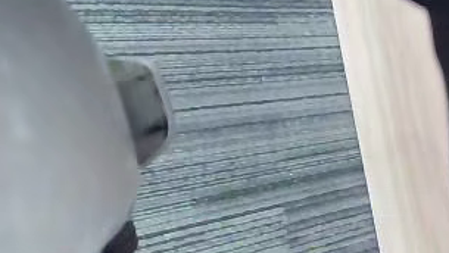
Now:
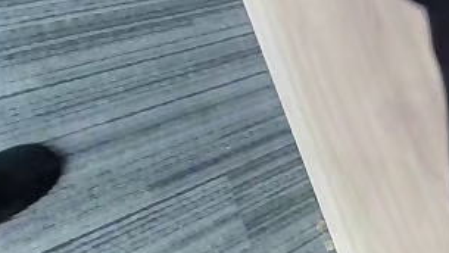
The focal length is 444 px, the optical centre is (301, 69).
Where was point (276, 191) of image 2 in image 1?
[335, 241]
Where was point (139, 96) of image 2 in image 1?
[202, 90]
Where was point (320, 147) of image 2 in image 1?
[400, 196]
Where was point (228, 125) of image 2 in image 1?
[295, 147]
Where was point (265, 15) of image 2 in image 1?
[359, 28]
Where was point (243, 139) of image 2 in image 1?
[309, 167]
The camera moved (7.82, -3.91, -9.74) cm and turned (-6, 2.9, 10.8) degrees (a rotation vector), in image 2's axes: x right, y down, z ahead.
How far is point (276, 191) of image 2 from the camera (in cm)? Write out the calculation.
Same point in image 1: (335, 241)
Lens distortion: small
Corrected for the turn = (335, 241) rotated by (6, -2.9, -10.8) degrees = (338, 182)
Parallax in x = 338 − 276 = 62 px
Pixels from centre = 338 − 301 = 37 px
Depth = (focal length × move right − pixels from centre × move ahead) ÷ parallax = (444 × 7.82 − 37 × (-9.74)) ÷ 62 = (3472.08 − (-360.38)) ÷ 62 = 3832.46 ÷ 62 = 61.8 cm
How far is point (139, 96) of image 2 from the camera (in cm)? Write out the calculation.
Same point in image 1: (202, 90)
Lens distortion: small
Corrected for the turn = (202, 90) rotated by (6, -2.9, -10.8) degrees = (180, 64)
Parallax in x = 180 − 139 = 41 px
Pixels from centre = 180 − 301 = -121 px
Depth = (focal length × move right − pixels from centre × move ahead) ÷ parallax = (444 × 7.82 − (-121) × (-9.74)) ÷ 41 = (3472.08 − 1178.54) ÷ 41 = 2293.54 ÷ 41 = 55.9 cm
